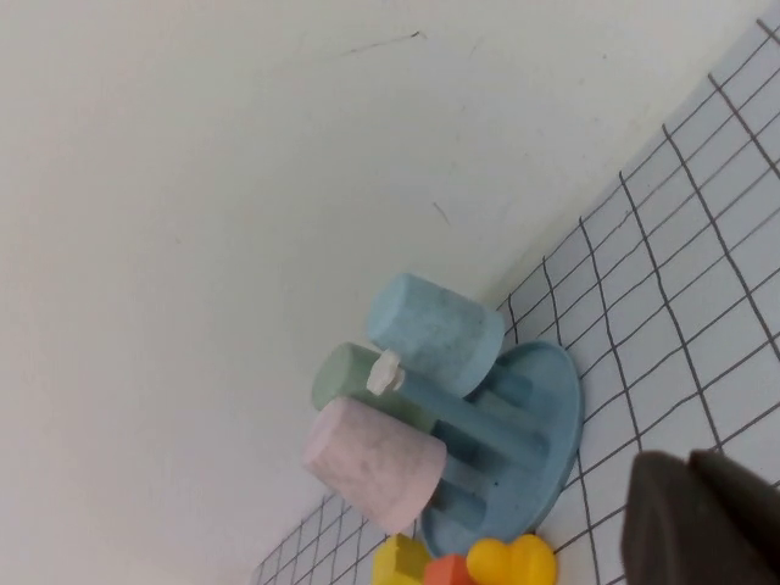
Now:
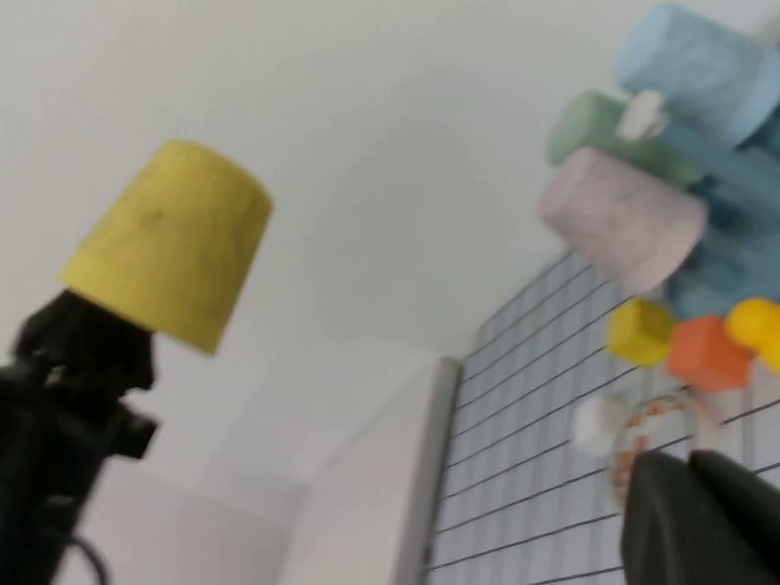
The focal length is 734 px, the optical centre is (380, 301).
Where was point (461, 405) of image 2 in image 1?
out of view
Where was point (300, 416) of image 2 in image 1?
out of view
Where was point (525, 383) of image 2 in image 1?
out of view
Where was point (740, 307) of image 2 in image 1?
[475, 548]
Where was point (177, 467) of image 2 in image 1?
out of view
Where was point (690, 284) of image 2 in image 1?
[442, 520]
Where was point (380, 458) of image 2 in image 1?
out of view
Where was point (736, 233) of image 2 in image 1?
[477, 471]
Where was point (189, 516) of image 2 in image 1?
out of view
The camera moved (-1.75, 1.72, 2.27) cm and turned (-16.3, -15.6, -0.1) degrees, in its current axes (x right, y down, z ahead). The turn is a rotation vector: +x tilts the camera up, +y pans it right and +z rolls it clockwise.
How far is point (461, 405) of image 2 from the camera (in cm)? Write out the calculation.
In image 1: out of view, so can't triangulate
Depth by eye ≈ 90.5 cm
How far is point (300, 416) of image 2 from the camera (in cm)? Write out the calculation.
In image 1: out of view, so can't triangulate
Depth by eye ≈ 118.4 cm
